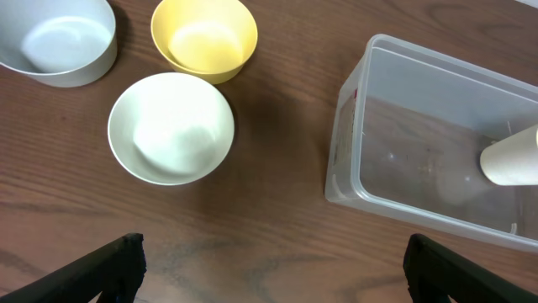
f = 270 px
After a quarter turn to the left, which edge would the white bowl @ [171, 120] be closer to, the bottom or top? bottom
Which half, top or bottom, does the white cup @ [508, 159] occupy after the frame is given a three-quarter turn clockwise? top
